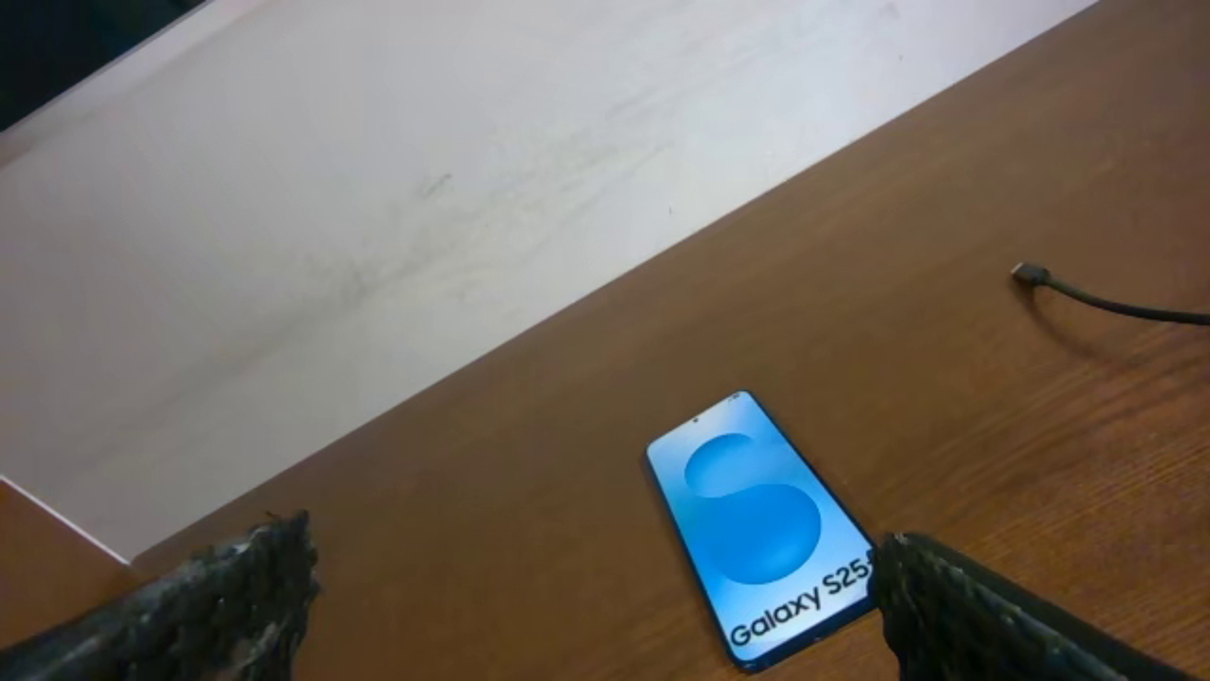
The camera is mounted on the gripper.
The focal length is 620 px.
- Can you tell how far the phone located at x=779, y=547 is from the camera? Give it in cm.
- 28.2 cm
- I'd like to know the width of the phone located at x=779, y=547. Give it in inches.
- 2.9 in
